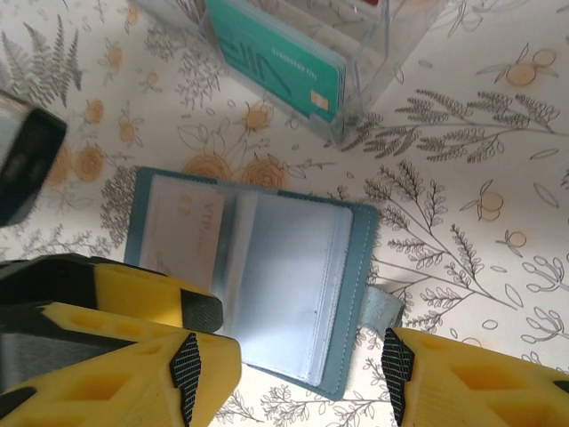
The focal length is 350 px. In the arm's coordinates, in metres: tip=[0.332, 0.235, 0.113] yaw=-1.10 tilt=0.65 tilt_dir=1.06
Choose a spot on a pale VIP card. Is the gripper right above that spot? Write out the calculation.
Pale VIP card: at (182, 233)
Spot straight below the gripper: (358, 297)
Gap right in the picture ≈ -0.106 m
Gap up in the picture ≈ 0.035 m
Picture right, in the arm's axes = (cos(yaw), sin(yaw)) = (cos(-1.10), sin(-1.10)) = (0.454, -0.891)
Picture up, in the arm's axes = (-sin(yaw), cos(yaw)) = (0.891, 0.454)
Move = gap right × picture right + gap up × picture up = -0.106 × (0.454, -0.891) + 0.035 × (0.891, 0.454) = (-0.017, 0.110) m
Goal = tip + move = (0.332, 0.235) + (-0.017, 0.110) = (0.315, 0.345) m
Length of the move = √((-0.017)² + 0.110²) = 0.111 m
Lined up (within 0.02 m)? 0.111 ≥ 0.02, so no
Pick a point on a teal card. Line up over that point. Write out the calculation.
Teal card: at (271, 62)
Spot straight below the gripper: (358, 297)
Gap right in the picture ≈ -0.034 m
Gap up in the picture ≈ 0.117 m
Picture right, in the arm's axes = (cos(yaw), sin(yaw)) = (cos(-1.10), sin(-1.10)) = (0.454, -0.891)
Picture up, in the arm's axes = (-sin(yaw), cos(yaw)) = (0.891, 0.454)
Move = gap right × picture right + gap up × picture up = -0.034 × (0.454, -0.891) + 0.117 × (0.891, 0.454) = (0.089, 0.083) m
Goal = tip + move = (0.332, 0.235) + (0.089, 0.083) = (0.421, 0.318) m
Length of the move = √(0.089² + 0.083²) = 0.122 m
Already lined up (within 0.02 m)? 0.122 ≥ 0.02, so no
